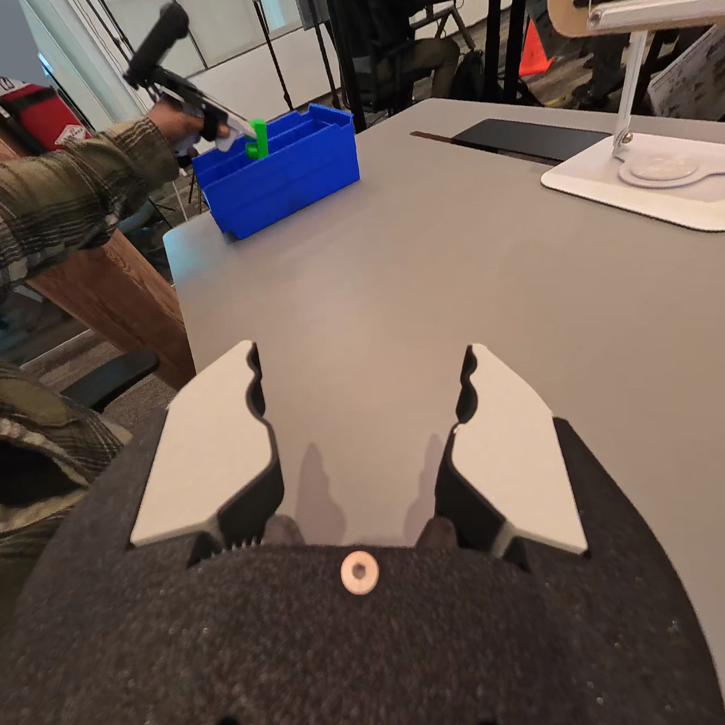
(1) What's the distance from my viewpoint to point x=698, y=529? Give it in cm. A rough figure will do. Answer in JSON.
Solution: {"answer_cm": 18}
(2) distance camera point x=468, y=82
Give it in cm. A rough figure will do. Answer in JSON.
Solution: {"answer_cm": 221}
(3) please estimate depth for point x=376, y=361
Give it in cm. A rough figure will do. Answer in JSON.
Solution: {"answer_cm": 31}
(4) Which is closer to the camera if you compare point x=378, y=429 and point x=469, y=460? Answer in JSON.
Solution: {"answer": "point x=469, y=460"}
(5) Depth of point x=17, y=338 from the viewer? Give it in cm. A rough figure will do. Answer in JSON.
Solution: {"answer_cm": 225}
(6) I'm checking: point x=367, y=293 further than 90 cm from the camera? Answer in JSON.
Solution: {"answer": false}
